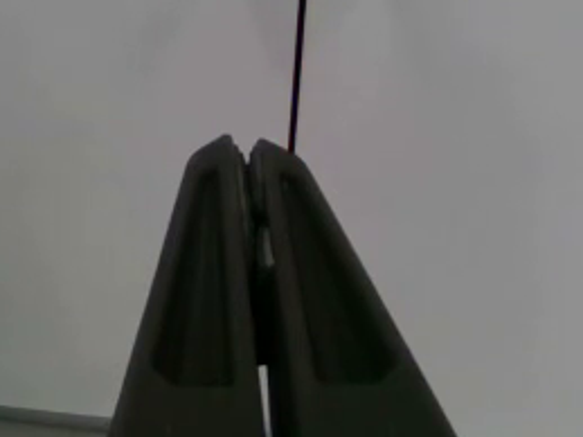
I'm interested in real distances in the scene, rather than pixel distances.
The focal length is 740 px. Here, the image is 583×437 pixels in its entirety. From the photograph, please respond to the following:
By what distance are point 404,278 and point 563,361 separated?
0.145 metres

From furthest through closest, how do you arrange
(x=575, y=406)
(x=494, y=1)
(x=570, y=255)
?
(x=575, y=406) → (x=570, y=255) → (x=494, y=1)

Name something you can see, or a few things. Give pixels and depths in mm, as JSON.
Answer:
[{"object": "white cabinet doors", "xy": [559, 116], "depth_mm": 428}]

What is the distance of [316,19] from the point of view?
393mm

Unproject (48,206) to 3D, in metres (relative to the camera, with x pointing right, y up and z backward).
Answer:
(-0.168, 0.008, -0.494)

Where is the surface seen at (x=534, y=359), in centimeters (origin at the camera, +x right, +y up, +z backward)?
(17.4, -10.2, -57.1)

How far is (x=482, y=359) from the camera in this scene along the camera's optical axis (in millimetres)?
575

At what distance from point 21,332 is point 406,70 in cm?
37.7

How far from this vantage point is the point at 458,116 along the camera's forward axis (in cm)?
43.0

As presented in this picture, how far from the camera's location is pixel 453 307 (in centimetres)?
53.8

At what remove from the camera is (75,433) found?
2.515ft

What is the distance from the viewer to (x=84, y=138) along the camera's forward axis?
45.3 centimetres

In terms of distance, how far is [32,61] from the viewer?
418 millimetres

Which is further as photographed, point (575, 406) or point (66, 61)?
point (575, 406)

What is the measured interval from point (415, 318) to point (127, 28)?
29.1cm

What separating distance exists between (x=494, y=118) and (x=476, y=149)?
23mm

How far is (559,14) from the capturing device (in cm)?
38.8

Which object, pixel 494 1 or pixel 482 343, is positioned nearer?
pixel 494 1
